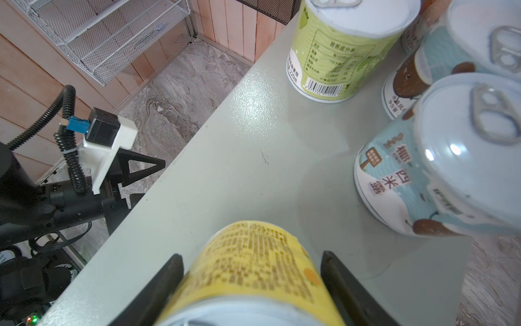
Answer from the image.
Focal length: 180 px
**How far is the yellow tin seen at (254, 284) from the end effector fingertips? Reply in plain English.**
The yellow tin seen at (254, 284) is located 0.031m from the end effector's fingertips.

